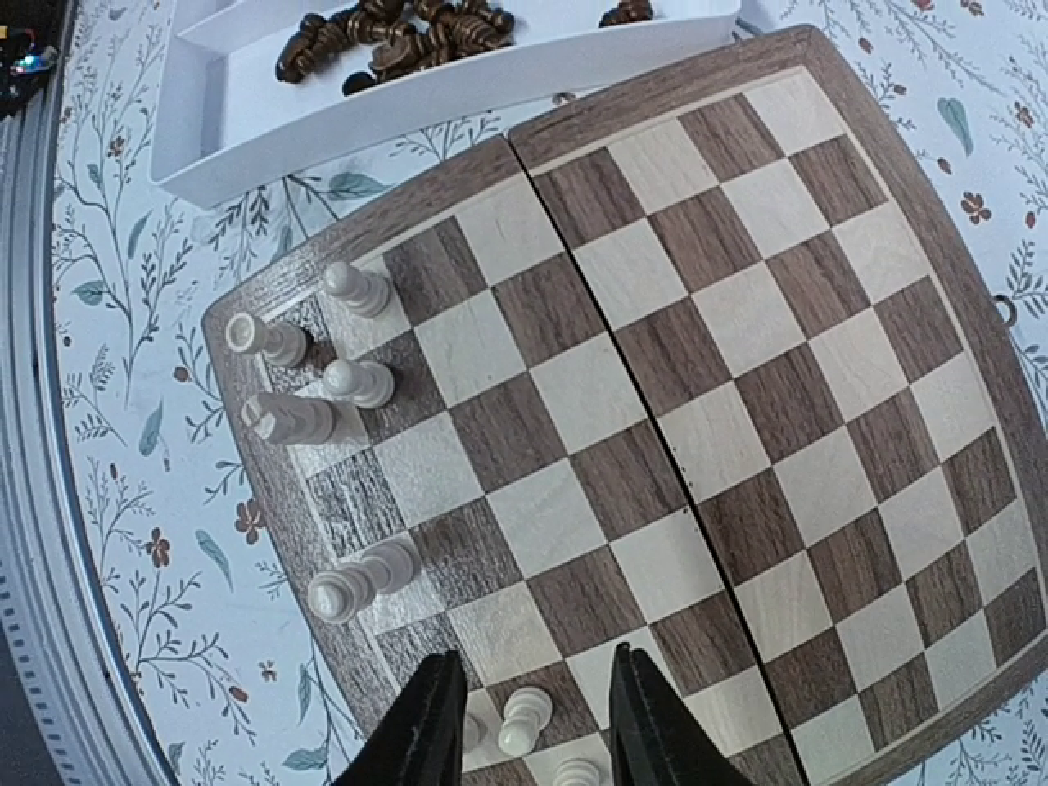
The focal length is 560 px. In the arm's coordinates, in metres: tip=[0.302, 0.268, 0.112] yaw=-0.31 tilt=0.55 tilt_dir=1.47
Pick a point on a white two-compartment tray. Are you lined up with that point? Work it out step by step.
White two-compartment tray: at (220, 61)
Spot straight below the gripper: (564, 576)
Offset right in the image ≈ -0.184 m
Offset up in the image ≈ 0.254 m
Image right, in the arm's axes = (cos(yaw), sin(yaw)) = (cos(-0.31), sin(-0.31)) = (0.952, -0.305)
Image up, in the arm's axes = (-sin(yaw), cos(yaw)) = (0.305, 0.952)
Move = offset right · image right + offset up · image up = -0.184 · (0.952, -0.305) + 0.254 · (0.305, 0.952) = (-0.098, 0.298) m
Goal = tip + move = (0.302, 0.268) + (-0.098, 0.298) = (0.204, 0.566) m
Distance to move = √((-0.098)² + 0.298²) = 0.314 m
Lined up (within 0.02 m)? 0.314 ≥ 0.02, so no
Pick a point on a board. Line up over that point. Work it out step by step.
Board: at (708, 421)
Spot straight below the gripper: (564, 576)
Offset right in the image ≈ 0.046 m
Offset up in the image ≈ 0.048 m
Image right, in the arm's axes = (cos(yaw), sin(yaw)) = (cos(-0.31), sin(-0.31)) = (0.952, -0.305)
Image up, in the arm's axes = (-sin(yaw), cos(yaw)) = (0.305, 0.952)
Move = offset right · image right + offset up · image up = 0.046 · (0.952, -0.305) + 0.048 · (0.305, 0.952) = (0.058, 0.032) m
Goal = tip + move = (0.302, 0.268) + (0.058, 0.032) = (0.360, 0.300) m
Distance to move = √(0.058² + 0.032²) = 0.066 m
Lined up to begin with (within 0.02 m)? 0.066 ≥ 0.02, so no
